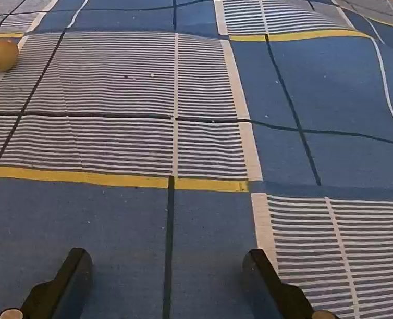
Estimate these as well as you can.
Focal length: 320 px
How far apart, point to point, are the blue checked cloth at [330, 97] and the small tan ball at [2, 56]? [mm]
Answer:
The distance of the blue checked cloth at [330, 97] from the small tan ball at [2, 56] is about 239 millimetres.
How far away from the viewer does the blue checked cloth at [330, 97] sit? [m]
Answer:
The distance between the lens and the blue checked cloth at [330, 97] is 0.218 metres.
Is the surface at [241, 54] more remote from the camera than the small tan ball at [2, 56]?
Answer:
Yes
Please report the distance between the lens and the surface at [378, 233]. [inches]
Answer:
From the lens, the surface at [378, 233] is about 5.6 inches away.
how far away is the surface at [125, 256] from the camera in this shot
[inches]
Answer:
In camera coordinates, the surface at [125, 256] has a depth of 4.8 inches.
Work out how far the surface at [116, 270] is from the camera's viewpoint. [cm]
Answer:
Relative to the camera, the surface at [116, 270] sits at a depth of 11.7 centimetres.
